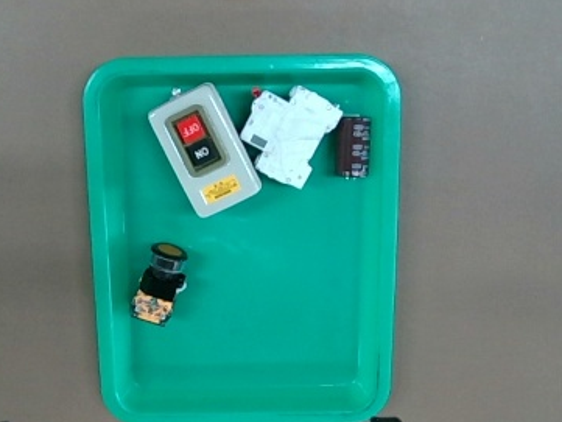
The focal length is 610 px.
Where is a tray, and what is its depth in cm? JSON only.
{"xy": [277, 337], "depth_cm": 56.8}
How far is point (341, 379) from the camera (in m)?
0.576
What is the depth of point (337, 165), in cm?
52.1
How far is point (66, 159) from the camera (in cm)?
53.6
